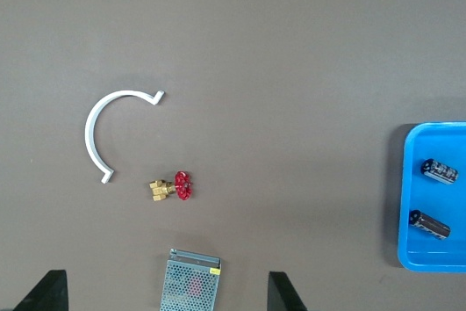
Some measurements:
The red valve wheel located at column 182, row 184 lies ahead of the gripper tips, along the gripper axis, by 43 cm.
